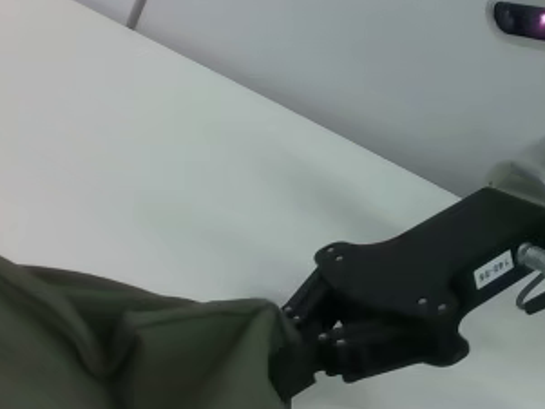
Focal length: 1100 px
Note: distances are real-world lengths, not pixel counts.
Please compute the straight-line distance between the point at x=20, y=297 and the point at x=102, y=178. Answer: 14.7 cm.
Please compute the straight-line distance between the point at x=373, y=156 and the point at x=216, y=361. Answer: 35.3 cm.
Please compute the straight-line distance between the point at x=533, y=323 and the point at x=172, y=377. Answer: 28.9 cm.
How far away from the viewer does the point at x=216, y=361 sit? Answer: 44.5 cm.
